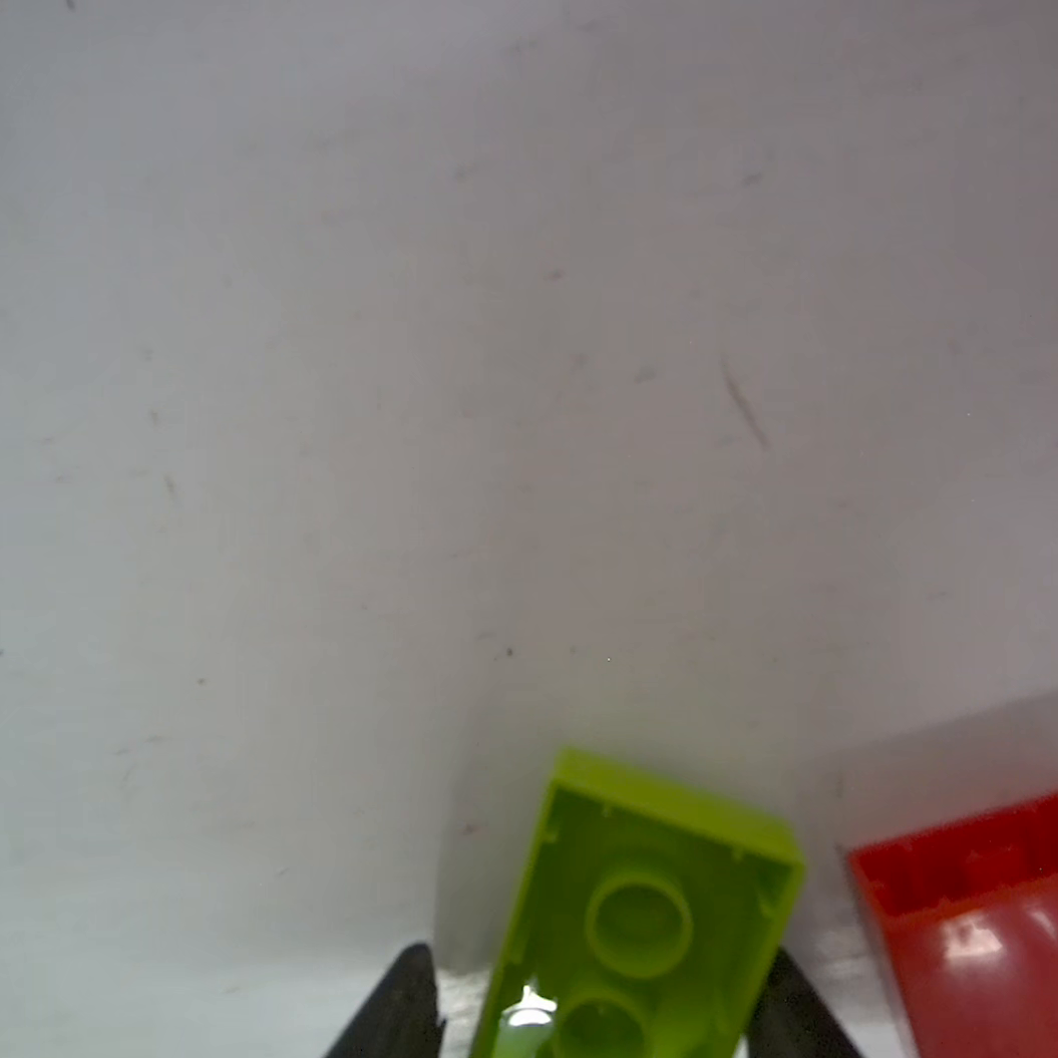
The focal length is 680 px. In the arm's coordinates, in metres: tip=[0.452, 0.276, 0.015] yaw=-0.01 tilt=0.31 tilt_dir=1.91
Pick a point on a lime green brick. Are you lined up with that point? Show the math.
Lime green brick: at (666, 874)
Where the gripper would land: (571, 980)
Error right in the picture ≈ 0.013 m
Error up in the picture ≈ 0.021 m
Picture right, in the arm's axes = (cos(yaw), sin(yaw)) = (cos(-0.01), sin(-0.01)) = (1.000, -0.010)
Picture up, in the arm's axes = (-sin(yaw), cos(yaw)) = (0.010, 1.000)
Move = error right × picture right + error up × picture up = 0.013 × (1.000, -0.010) + 0.021 × (0.010, 1.000) = (0.013, 0.021) m
Target = tip + move = (0.452, 0.276) + (0.013, 0.021) = (0.465, 0.297) m
Distance to move = √(0.013² + 0.021²) = 0.025 m
Lined up (within 0.02 m)? 0.025 ≥ 0.02, so no
